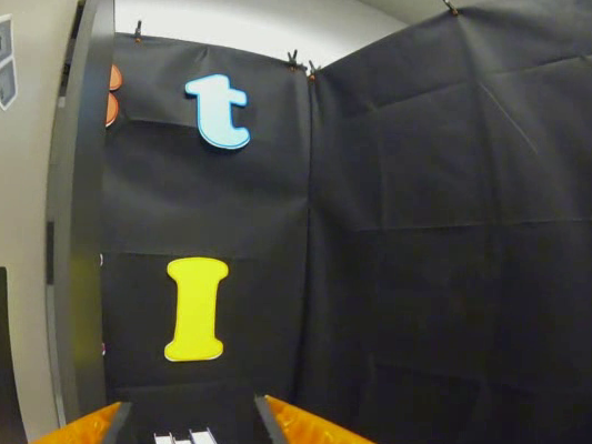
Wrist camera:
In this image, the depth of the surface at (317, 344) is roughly 1059 mm.
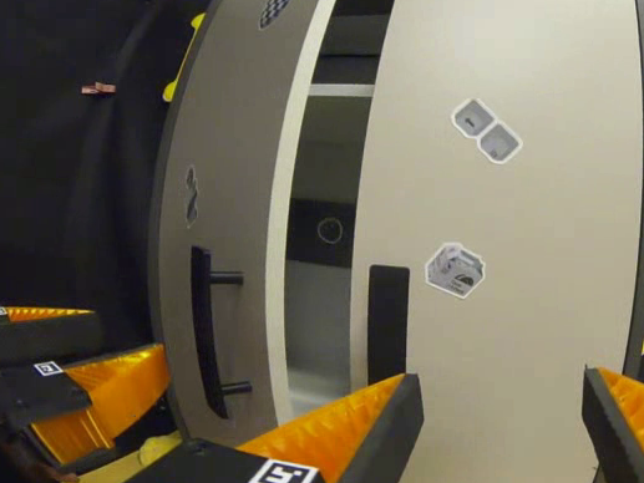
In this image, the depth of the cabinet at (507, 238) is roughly 292 mm.
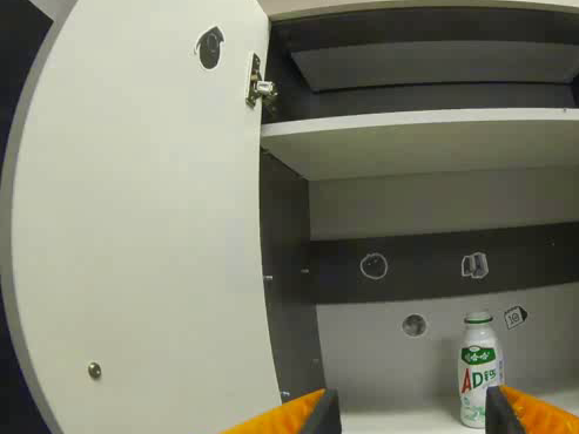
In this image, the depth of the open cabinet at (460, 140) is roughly 395 mm.
